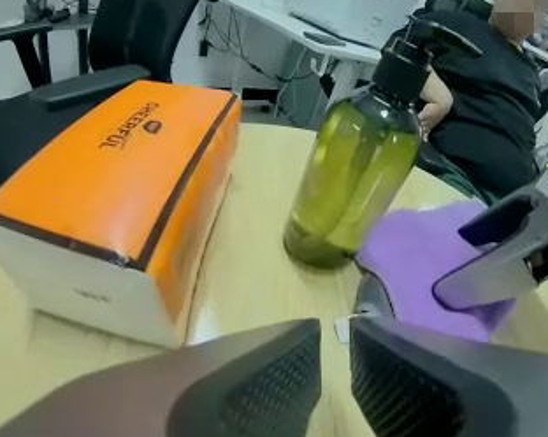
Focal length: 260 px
In camera coordinates, point (294, 127) has a depth of 90.2 inches.
In camera coordinates, point (510, 104) has a depth of 23.7 inches.
In camera coordinates, point (264, 65) has a depth of 81.7 inches.
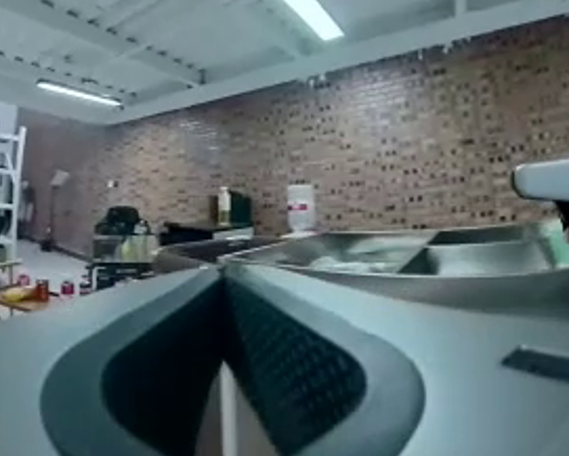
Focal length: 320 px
In camera coordinates, point (129, 263) has a depth of 117.1 inches.
In camera coordinates, point (374, 213) has a depth of 144.2 inches.
In camera coordinates, point (137, 43) has a depth of 134.3 inches.
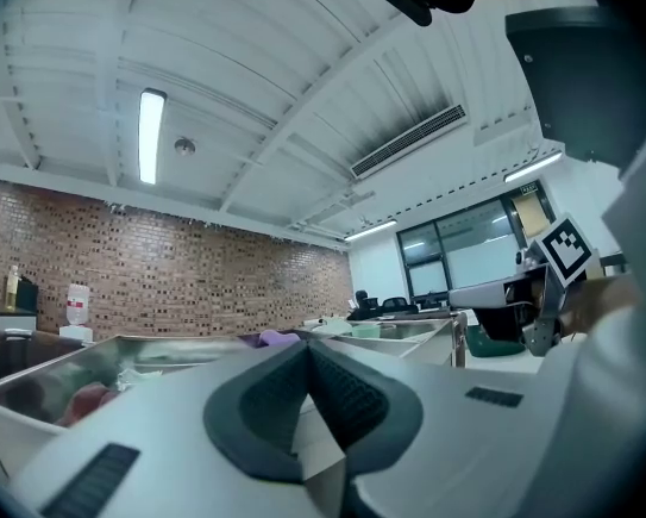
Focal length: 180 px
In camera coordinates, point (413, 189) has a depth of 139.7 inches.
In camera coordinates, point (381, 211) has a depth of 174.6 inches.
In camera coordinates, point (337, 223) has a depth of 189.5 inches.
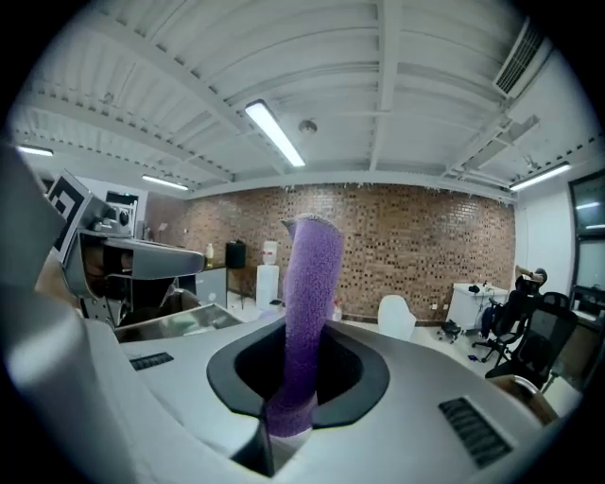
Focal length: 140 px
In camera coordinates, point (223, 224) has a depth of 161.5 inches.
In camera coordinates, point (289, 196) has a depth of 130.4 inches.
In camera coordinates, point (256, 198) has a depth of 144.0 inches.
